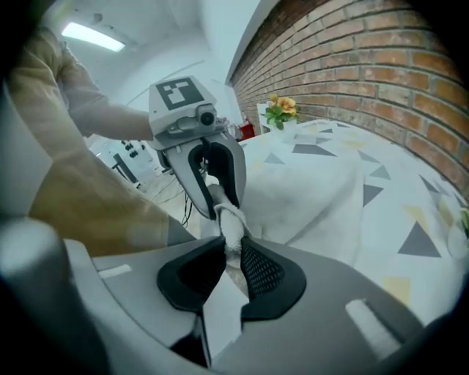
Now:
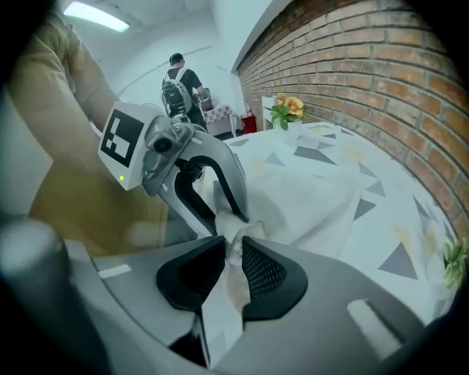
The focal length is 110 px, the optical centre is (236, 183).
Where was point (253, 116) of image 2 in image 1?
[250, 124]
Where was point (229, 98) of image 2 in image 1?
[225, 109]
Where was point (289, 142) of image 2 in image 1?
[286, 141]
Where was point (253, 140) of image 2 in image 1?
[251, 144]
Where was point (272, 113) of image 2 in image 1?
[267, 115]
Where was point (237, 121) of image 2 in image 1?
[235, 131]
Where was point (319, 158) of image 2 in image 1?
[318, 152]
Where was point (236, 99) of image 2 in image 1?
[232, 110]
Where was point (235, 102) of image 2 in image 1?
[232, 113]
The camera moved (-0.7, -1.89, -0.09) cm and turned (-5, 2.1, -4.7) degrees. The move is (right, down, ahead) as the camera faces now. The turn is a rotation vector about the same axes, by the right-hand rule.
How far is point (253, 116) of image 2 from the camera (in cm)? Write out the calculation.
Same point in image 1: (250, 124)
Lens distortion: too large to triangulate
Depth by eye ≈ 167.8 cm
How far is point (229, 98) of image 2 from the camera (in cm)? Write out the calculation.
Same point in image 1: (225, 109)
Lens distortion: too large to triangulate
Depth by eye ≈ 198.9 cm
